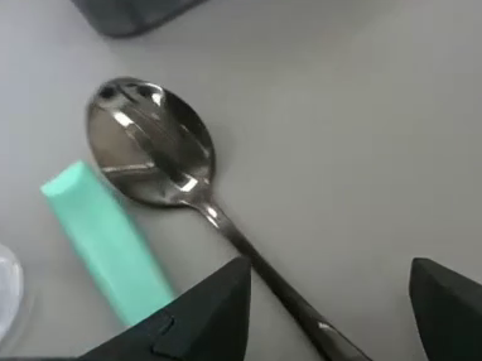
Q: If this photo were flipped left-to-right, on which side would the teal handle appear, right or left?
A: Right
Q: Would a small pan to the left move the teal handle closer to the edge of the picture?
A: No
